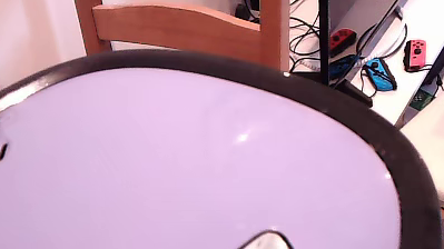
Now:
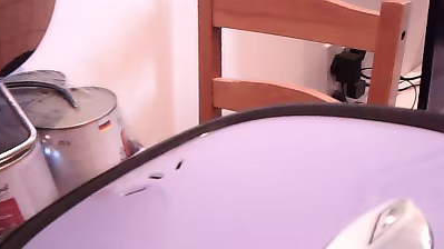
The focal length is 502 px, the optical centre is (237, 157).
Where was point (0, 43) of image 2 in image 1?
out of view
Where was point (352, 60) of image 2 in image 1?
out of view
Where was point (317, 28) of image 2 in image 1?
out of view
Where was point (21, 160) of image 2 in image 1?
out of view
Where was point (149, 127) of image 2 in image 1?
[31, 71]
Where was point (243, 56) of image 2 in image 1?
out of view
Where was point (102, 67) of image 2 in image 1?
out of view
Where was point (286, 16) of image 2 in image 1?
out of view
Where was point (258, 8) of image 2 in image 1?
out of view
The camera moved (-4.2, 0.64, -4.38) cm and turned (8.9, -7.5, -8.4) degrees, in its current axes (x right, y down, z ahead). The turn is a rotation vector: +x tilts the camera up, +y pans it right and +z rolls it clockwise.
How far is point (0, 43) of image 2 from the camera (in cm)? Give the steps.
Same point in image 1: out of view, so can't triangulate
Depth ≈ 44.6 cm
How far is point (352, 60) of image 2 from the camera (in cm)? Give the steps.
Same point in image 1: out of view, so can't triangulate
Depth ≈ 102.4 cm
